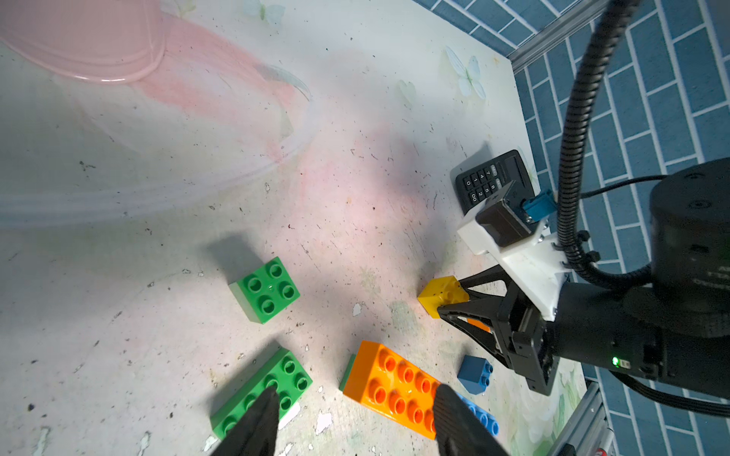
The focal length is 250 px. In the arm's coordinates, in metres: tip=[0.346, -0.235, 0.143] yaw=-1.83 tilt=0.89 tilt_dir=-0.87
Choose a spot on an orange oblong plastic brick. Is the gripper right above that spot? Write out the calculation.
Orange oblong plastic brick: pixel (392, 385)
Spot straight below the gripper: (260, 346)
Error right in the picture ≈ 0.047 m
Error up in the picture ≈ -0.013 m
Picture right, in the arm's axes = (cos(yaw), sin(yaw)) = (cos(-1.83), sin(-1.83)) = (-0.256, -0.967)
Picture up, in the arm's axes = (-sin(yaw), cos(yaw)) = (0.967, -0.256)
Move = error right × picture right + error up × picture up = 0.047 × (-0.256, -0.967) + (-0.013) × (0.967, -0.256) = (-0.025, -0.042) m
Goal = tip + move = (0.346, -0.235) + (-0.025, -0.042) = (0.321, -0.277) m
Distance to move = √((-0.025)² + (-0.042)²) = 0.049 m
Lined up (within 0.02 m)? 0.049 ≥ 0.02, so no
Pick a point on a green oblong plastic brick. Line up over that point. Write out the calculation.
Green oblong plastic brick: pixel (267, 379)
Spot straight below the gripper: (260, 346)
Error right in the picture ≈ 0.001 m
Error up in the picture ≈ -0.018 m
Picture right, in the arm's axes = (cos(yaw), sin(yaw)) = (cos(-1.83), sin(-1.83)) = (-0.256, -0.967)
Picture up, in the arm's axes = (-sin(yaw), cos(yaw)) = (0.967, -0.256)
Move = error right × picture right + error up × picture up = 0.001 × (-0.256, -0.967) + (-0.018) × (0.967, -0.256) = (-0.018, 0.004) m
Goal = tip + move = (0.346, -0.235) + (-0.018, 0.004) = (0.328, -0.231) m
Distance to move = √((-0.018)² + 0.004²) = 0.018 m
Lined up to begin with (within 0.02 m)? 0.018 < 0.02, so yes
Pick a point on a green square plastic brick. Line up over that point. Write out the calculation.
Green square plastic brick: pixel (266, 290)
Spot straight below the gripper: (260, 346)
Error right in the picture ≈ -0.009 m (as if seen from straight overhead; perspective puts the point's pixel right of the landing spot)
Error up in the picture ≈ 0.038 m
Picture right, in the arm's axes = (cos(yaw), sin(yaw)) = (cos(-1.83), sin(-1.83)) = (-0.256, -0.967)
Picture up, in the arm's axes = (-sin(yaw), cos(yaw)) = (0.967, -0.256)
Move = error right × picture right + error up × picture up = -0.009 × (-0.256, -0.967) + 0.038 × (0.967, -0.256) = (0.039, -0.001) m
Goal = tip + move = (0.346, -0.235) + (0.039, -0.001) = (0.385, -0.236) m
Distance to move = √(0.039² + (-0.001)²) = 0.039 m
Lined up to begin with (within 0.02 m)? 0.039 ≥ 0.02, so no
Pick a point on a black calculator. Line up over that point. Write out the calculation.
Black calculator: pixel (489, 178)
Spot straight below the gripper: (260, 346)
Error right in the picture ≈ 0.322 m
Error up in the picture ≈ 0.209 m
Picture right, in the arm's axes = (cos(yaw), sin(yaw)) = (cos(-1.83), sin(-1.83)) = (-0.256, -0.967)
Picture up, in the arm's axes = (-sin(yaw), cos(yaw)) = (0.967, -0.256)
Move = error right × picture right + error up × picture up = 0.322 × (-0.256, -0.967) + 0.209 × (0.967, -0.256) = (0.120, -0.365) m
Goal = tip + move = (0.346, -0.235) + (0.120, -0.365) = (0.466, -0.600) m
Distance to move = √(0.120² + (-0.365)²) = 0.384 m
Lined up to begin with (within 0.02 m)? 0.384 ≥ 0.02, so no
